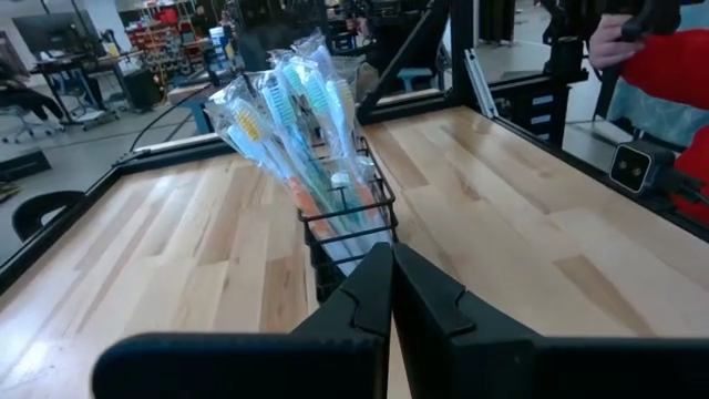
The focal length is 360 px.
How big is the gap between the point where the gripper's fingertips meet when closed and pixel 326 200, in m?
0.171

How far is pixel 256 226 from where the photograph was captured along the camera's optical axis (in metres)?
0.471

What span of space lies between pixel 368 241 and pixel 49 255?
48.2 cm

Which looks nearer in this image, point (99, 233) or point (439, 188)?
point (439, 188)

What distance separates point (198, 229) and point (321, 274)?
10.29 inches

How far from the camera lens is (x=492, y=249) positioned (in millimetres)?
357

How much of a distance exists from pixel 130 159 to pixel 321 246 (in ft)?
2.158

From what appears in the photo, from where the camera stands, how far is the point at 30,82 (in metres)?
3.926

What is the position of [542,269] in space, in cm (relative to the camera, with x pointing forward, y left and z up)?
(32.3, -16.8, -6.1)

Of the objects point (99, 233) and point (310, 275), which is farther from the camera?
point (99, 233)

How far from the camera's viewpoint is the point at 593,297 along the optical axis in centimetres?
28.7

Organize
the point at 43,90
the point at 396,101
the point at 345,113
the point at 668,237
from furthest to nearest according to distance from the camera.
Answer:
the point at 43,90
the point at 396,101
the point at 668,237
the point at 345,113

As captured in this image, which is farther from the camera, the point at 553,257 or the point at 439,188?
the point at 439,188

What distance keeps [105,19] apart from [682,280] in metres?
5.191

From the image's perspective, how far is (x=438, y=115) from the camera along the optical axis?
2.402ft

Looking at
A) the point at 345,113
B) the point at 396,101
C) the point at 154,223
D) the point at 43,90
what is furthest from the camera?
the point at 43,90

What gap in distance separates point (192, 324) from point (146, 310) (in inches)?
2.56

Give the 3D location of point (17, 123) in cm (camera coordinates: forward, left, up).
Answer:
(400.2, 382.8, 88.9)

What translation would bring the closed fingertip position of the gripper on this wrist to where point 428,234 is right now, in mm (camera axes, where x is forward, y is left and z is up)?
(287, -69, -16)

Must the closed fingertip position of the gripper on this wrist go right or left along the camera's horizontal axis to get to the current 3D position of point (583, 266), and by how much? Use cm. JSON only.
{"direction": "right", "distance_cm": 19.2}

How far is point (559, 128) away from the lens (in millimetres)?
815

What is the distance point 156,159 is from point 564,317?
75.4 centimetres

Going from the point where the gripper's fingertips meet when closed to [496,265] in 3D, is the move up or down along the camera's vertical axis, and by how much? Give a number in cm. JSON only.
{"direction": "down", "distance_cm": 4.0}

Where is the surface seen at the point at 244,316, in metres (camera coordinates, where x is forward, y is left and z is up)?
(0.334, 0.105, -0.107)

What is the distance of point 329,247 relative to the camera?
0.944 feet

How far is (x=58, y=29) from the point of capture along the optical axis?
3.822 meters

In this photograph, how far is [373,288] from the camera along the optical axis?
2.97 inches
